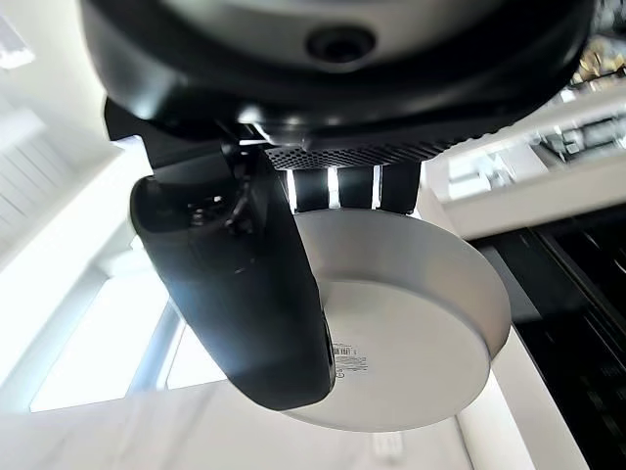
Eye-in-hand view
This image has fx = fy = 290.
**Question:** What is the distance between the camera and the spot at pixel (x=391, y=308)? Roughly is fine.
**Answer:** Its depth is about 0.10 metres.

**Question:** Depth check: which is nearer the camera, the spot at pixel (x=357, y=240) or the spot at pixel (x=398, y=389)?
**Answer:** It's the spot at pixel (x=357, y=240).

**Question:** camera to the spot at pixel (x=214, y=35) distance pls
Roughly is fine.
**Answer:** About 0.04 metres from the camera.

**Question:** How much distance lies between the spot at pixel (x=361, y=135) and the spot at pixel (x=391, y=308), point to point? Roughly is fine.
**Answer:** Estimated: 0.07 metres.

